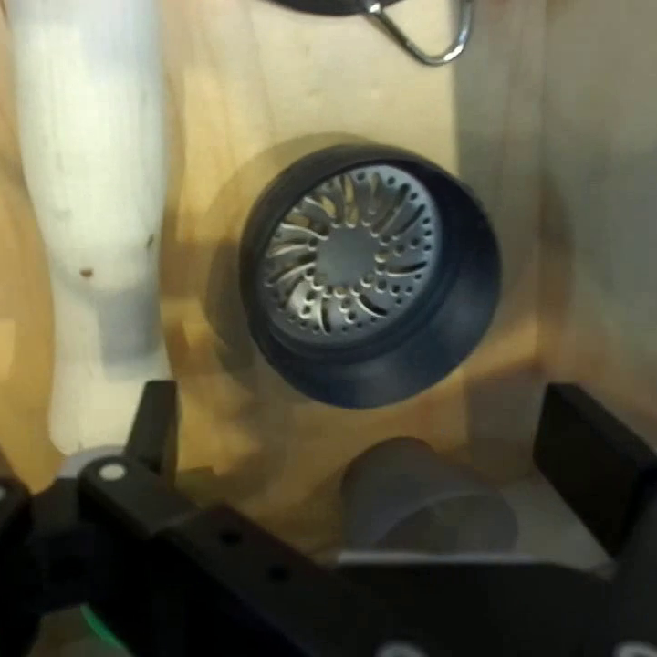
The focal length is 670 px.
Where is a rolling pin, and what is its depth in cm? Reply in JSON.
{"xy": [89, 74], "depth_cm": 15.6}
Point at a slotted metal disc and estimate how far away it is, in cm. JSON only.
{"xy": [353, 252], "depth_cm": 23.4}
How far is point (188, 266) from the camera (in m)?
0.23
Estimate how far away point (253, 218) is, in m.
0.22
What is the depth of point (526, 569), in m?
0.09
